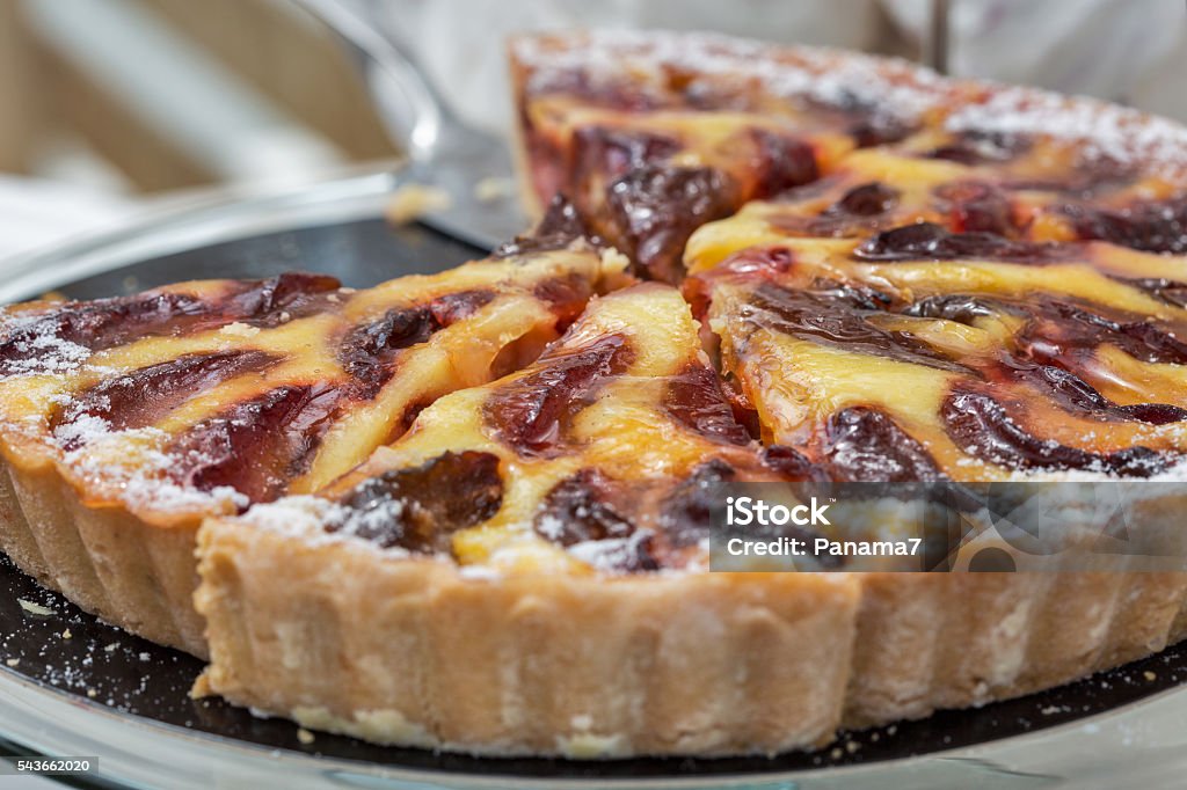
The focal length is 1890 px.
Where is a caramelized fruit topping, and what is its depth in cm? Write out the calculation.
Position in the image: (1028, 448)
Edge pixels: (940, 415), (1160, 470)
Span in the image = √((1160 − 940)² + (470 − 415)²) = 227 px
True span ≈ 3.3 cm
Depth = focal length × true span ÷ span in the image = 1890 × 3.3 ÷ 227 = 27.5 cm
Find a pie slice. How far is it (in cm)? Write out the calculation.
Position in the image: (534, 573)
Edge pixels: (202, 601), (852, 578)
Span in the image = √((852 − 202)² + (601 − 578)²) = 650 px
True span ≈ 8.9 cm
Depth = focal length × true span ÷ span in the image = 1890 × 8.9 ÷ 650 = 25.9 cm
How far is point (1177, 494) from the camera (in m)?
0.268
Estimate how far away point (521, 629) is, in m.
0.251
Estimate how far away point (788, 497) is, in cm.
26.8
